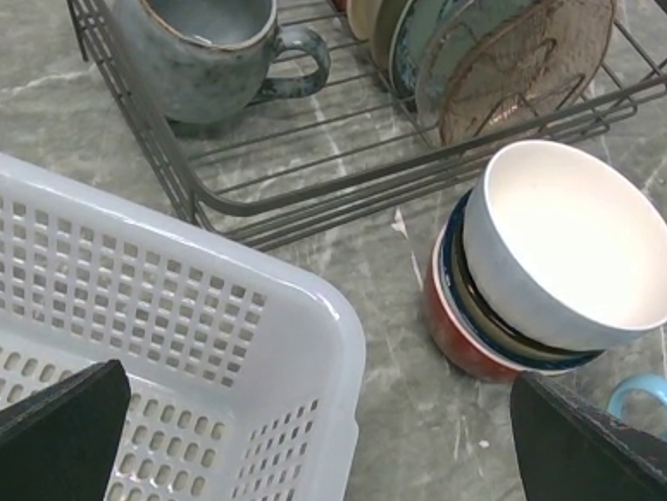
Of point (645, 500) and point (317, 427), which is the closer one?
point (645, 500)

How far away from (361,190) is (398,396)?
0.487ft

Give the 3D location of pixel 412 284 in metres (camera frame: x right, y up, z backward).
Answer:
(0.053, -0.024, -0.454)

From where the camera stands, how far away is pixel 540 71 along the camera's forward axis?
1.640 ft

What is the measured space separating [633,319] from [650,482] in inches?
10.62

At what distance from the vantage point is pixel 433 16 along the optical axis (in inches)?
18.76

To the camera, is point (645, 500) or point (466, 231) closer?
point (645, 500)

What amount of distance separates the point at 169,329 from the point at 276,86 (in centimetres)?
19.0

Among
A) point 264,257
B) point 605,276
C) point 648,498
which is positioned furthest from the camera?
point 605,276

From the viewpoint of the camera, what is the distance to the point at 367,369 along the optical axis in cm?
41.2

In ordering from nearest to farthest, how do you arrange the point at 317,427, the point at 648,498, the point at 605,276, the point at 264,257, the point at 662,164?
the point at 648,498 → the point at 317,427 → the point at 264,257 → the point at 605,276 → the point at 662,164

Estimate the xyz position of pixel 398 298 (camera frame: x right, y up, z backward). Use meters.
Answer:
(0.043, -0.032, -0.445)

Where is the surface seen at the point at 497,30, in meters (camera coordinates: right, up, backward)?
(0.103, 0.137, -0.431)

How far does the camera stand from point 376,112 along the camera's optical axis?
20.74 inches

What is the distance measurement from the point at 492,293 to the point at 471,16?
22.2 centimetres

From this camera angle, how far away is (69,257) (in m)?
0.324

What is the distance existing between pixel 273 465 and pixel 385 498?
0.102 meters

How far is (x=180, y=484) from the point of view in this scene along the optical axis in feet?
1.126

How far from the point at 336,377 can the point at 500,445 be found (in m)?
0.172

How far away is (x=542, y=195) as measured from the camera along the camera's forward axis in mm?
374

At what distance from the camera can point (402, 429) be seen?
0.397 meters

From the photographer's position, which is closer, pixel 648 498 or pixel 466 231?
pixel 648 498

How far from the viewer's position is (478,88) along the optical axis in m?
0.466
